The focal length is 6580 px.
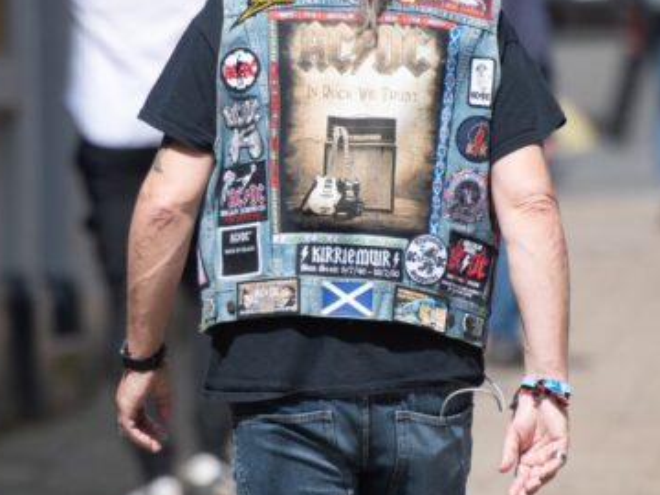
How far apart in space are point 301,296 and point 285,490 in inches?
12.1

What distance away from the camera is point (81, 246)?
80.1ft

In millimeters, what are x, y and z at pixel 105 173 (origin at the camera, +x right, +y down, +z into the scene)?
(-592, -196, 17374)

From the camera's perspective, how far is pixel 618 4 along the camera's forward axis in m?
55.3

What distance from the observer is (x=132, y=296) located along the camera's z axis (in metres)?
9.77

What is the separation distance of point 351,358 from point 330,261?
0.14 meters

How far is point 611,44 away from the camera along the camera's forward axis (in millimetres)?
54651

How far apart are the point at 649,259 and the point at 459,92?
20.5 meters

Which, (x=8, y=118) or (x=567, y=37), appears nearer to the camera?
(x=8, y=118)

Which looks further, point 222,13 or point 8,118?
point 8,118

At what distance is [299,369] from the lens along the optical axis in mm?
9378

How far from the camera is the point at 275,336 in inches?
370

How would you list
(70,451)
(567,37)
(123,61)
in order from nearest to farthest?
1. (123,61)
2. (70,451)
3. (567,37)

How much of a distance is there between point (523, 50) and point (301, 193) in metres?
0.50

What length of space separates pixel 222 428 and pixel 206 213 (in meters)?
8.44

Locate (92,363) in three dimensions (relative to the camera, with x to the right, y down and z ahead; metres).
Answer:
(-0.86, 0.42, 23.74)

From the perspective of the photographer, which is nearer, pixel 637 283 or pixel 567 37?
pixel 637 283

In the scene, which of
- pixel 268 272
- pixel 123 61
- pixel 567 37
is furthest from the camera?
pixel 567 37

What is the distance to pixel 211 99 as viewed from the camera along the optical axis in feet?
31.2

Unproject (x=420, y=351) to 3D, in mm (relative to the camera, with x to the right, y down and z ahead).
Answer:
(130, 149, 9437)

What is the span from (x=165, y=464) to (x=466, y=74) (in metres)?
8.70

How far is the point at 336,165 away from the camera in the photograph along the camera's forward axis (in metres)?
9.39

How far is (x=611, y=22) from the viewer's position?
5659 cm
